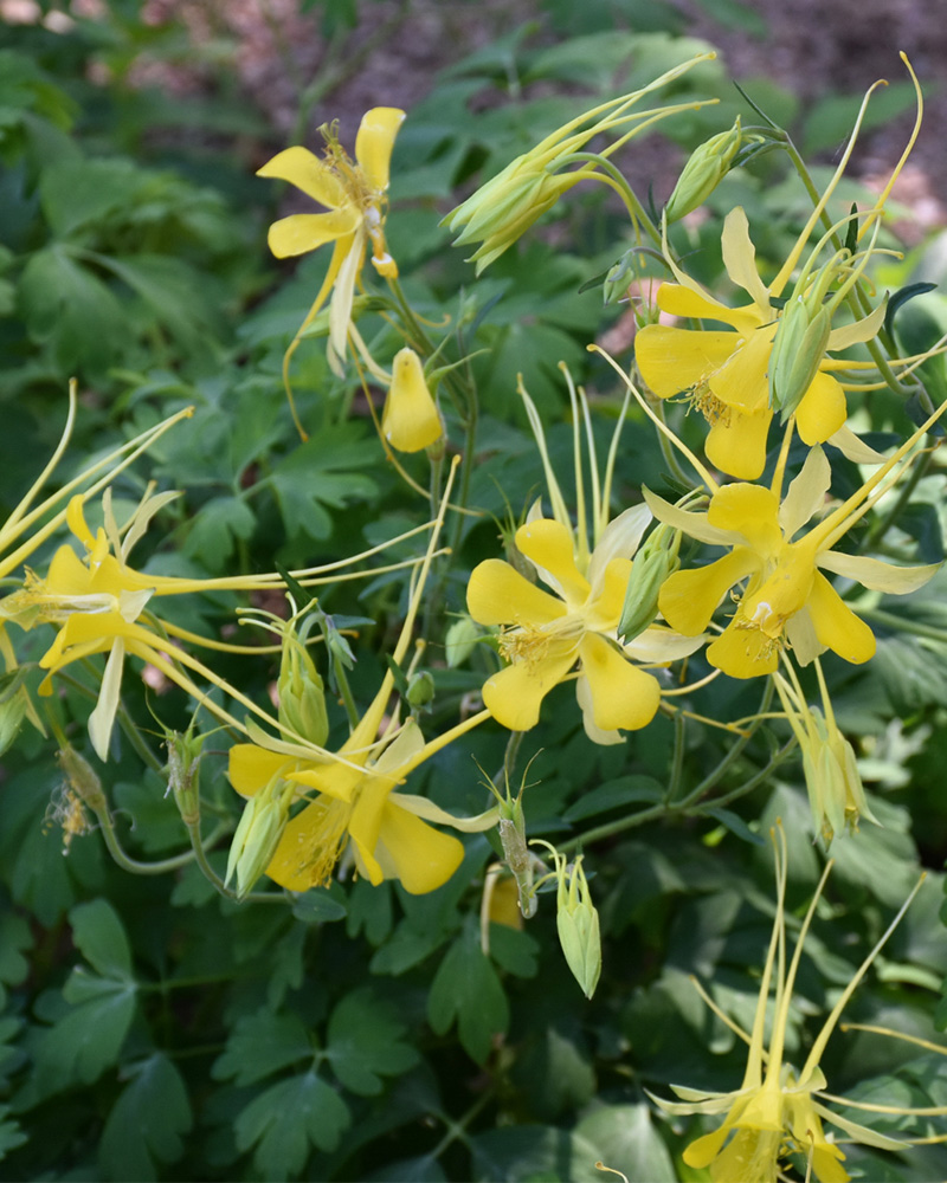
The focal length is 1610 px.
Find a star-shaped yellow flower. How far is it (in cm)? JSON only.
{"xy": [340, 215], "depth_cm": 32.4}
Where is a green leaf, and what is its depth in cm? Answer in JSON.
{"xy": [469, 997], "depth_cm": 35.7}
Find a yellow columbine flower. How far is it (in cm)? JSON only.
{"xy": [360, 789], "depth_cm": 28.3}
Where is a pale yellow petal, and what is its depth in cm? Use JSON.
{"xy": [702, 590], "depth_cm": 26.6}
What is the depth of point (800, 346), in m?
0.24
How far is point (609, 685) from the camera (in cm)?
27.9
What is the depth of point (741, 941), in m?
0.40
